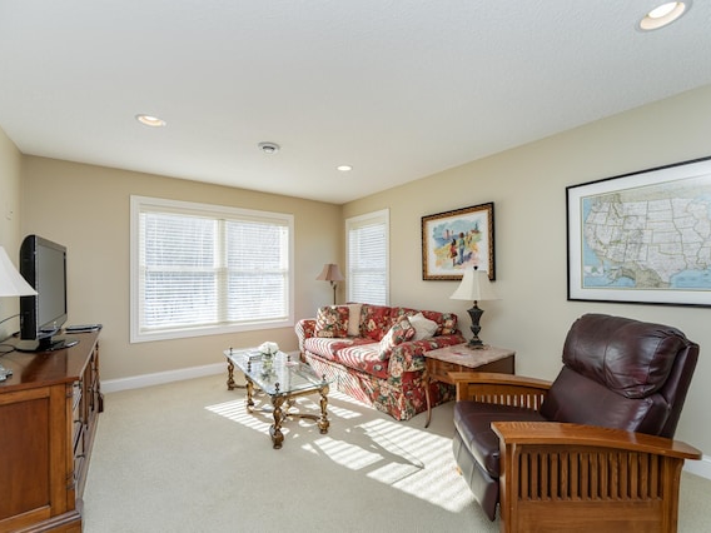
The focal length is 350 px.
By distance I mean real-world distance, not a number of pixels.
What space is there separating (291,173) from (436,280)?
2.03 meters

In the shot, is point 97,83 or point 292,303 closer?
point 97,83

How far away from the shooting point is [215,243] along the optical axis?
443 centimetres

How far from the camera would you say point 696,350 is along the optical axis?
1.49 m

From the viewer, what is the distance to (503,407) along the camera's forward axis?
210cm

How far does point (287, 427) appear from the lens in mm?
2842

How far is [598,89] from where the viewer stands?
7.13ft

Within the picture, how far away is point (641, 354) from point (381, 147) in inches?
95.4

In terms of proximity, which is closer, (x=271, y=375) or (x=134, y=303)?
(x=271, y=375)

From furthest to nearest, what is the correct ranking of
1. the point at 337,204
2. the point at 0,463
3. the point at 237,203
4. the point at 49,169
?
the point at 337,204 > the point at 237,203 > the point at 49,169 > the point at 0,463

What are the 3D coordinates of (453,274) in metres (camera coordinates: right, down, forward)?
(1.06, 0.09, 3.70)

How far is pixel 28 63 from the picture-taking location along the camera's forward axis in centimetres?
196

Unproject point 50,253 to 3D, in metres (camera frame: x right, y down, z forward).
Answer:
(-2.07, -0.09, 2.42)

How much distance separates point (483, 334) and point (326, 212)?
301 cm

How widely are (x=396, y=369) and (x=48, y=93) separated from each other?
123 inches

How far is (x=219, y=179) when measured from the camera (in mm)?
4159

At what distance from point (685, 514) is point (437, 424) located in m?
1.51

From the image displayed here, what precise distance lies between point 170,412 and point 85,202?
91.2 inches

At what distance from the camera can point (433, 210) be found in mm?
3980

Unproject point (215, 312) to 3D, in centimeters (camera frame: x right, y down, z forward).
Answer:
(-176, 58, 444)

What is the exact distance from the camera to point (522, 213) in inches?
122

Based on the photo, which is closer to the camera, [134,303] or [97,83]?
[97,83]

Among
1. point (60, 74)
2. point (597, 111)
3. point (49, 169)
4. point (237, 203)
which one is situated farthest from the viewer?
point (237, 203)
